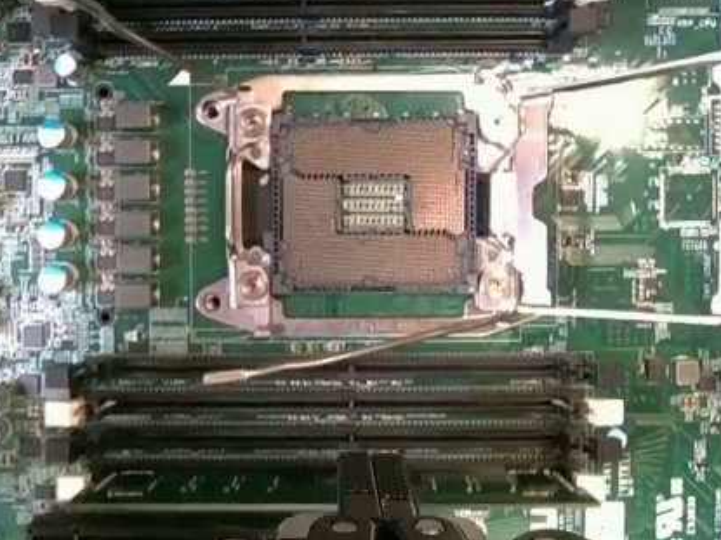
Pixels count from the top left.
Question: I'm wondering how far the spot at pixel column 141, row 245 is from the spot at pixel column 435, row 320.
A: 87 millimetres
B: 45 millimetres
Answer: A: 87 millimetres

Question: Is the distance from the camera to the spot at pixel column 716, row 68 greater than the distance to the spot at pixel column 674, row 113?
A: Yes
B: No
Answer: B: No

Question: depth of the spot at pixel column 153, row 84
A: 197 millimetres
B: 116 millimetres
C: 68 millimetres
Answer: A: 197 millimetres

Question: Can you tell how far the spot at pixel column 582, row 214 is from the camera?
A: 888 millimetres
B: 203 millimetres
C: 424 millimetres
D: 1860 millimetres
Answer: B: 203 millimetres

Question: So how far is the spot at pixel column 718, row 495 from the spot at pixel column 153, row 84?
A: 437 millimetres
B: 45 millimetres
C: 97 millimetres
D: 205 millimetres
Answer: D: 205 millimetres

